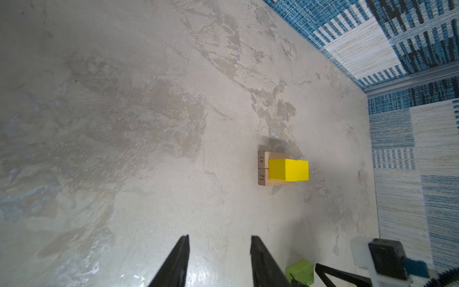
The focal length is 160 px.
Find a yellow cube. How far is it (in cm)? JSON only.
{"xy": [286, 169], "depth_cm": 22.7}
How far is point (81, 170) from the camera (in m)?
0.14
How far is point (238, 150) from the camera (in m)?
0.24
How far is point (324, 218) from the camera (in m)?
0.35
